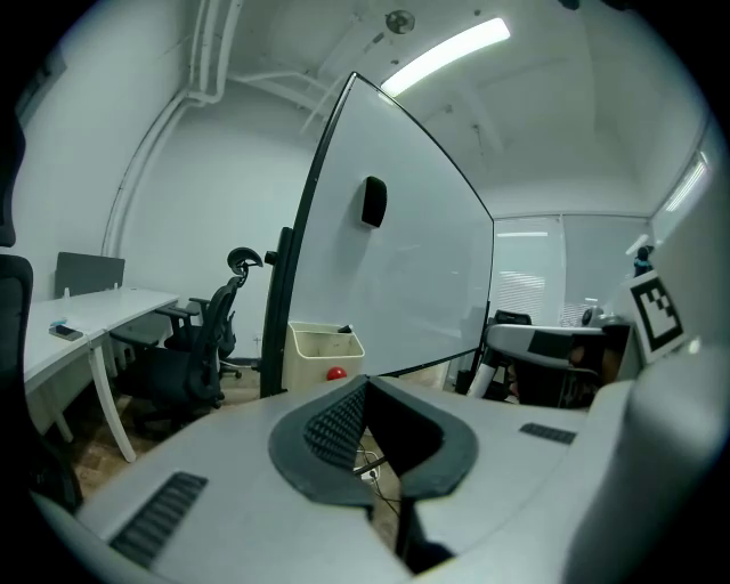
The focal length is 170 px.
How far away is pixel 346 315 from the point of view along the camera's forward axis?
37.3cm

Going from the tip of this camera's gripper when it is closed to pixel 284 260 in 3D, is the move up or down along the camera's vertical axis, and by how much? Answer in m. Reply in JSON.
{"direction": "up", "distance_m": 0.108}

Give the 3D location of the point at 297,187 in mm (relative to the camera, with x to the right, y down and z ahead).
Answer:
(-758, -1183, 1695)

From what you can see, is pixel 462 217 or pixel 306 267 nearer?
pixel 306 267

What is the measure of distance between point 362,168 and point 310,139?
219.8 centimetres

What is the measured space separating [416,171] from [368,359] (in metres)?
0.583

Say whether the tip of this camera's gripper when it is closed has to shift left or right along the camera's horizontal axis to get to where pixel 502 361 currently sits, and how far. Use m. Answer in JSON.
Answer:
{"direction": "right", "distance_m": 0.124}

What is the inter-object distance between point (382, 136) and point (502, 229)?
280.2cm

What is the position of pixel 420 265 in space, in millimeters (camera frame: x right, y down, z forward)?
(170, -83, 508)

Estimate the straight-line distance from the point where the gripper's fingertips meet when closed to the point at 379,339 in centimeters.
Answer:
33.5

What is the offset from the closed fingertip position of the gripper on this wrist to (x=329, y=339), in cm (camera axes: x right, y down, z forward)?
(-7.1, 3.0, 18.7)

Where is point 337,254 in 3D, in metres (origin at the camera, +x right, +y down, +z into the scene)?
(-0.056, -0.077, 0.347)

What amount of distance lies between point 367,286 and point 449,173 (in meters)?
0.639

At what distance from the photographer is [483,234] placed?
33.60 inches

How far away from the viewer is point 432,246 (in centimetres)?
54.2

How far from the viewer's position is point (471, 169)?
2.397m

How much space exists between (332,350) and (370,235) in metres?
0.265

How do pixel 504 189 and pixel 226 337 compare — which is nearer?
pixel 226 337

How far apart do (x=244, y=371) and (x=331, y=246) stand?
1939mm

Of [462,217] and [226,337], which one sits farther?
[226,337]

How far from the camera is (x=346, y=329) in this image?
0.328 metres

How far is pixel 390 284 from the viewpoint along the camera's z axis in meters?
0.442

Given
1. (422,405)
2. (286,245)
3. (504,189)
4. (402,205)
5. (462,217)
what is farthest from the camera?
(504,189)

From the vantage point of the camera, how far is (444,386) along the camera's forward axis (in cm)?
189.1

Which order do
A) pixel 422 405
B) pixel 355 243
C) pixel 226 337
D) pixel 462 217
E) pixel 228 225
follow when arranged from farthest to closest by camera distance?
pixel 228 225 > pixel 226 337 > pixel 462 217 > pixel 355 243 > pixel 422 405

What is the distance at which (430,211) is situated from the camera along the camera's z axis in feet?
1.716

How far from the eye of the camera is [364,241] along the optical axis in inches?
15.04
